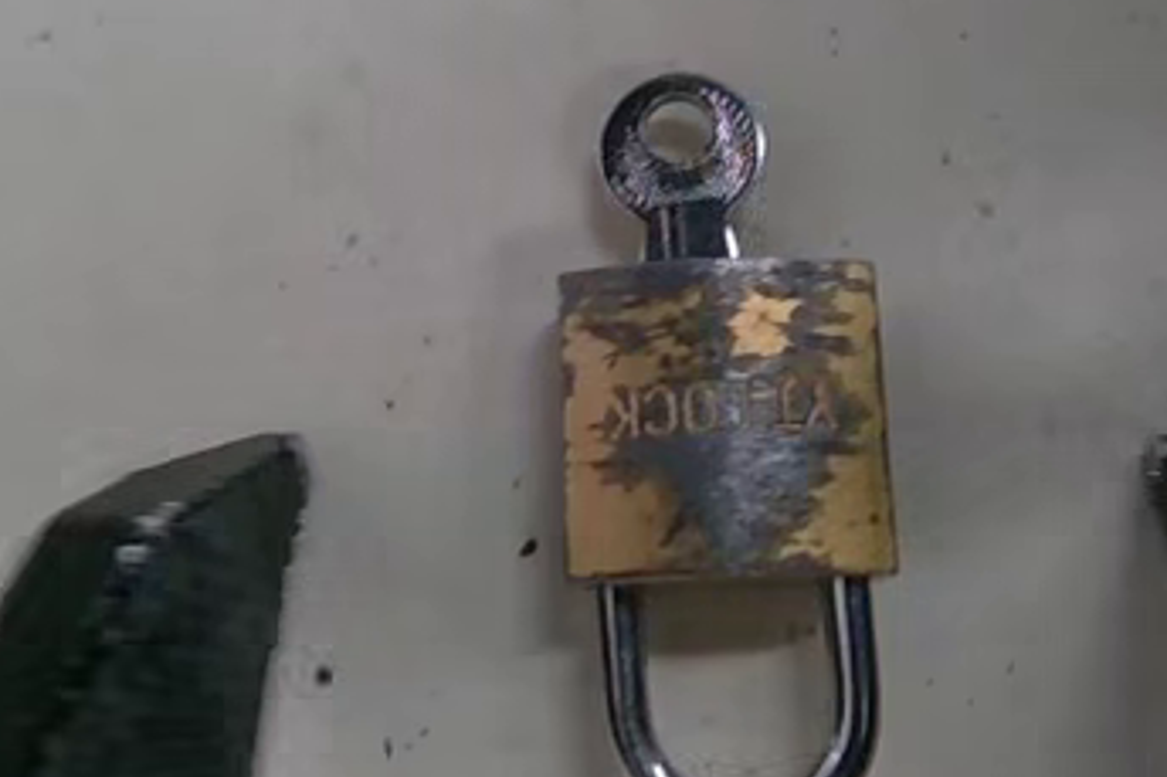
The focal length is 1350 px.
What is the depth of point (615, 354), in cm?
9.7
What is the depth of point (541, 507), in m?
0.101
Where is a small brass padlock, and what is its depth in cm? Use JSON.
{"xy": [727, 432], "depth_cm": 9.4}
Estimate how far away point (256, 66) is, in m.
0.113
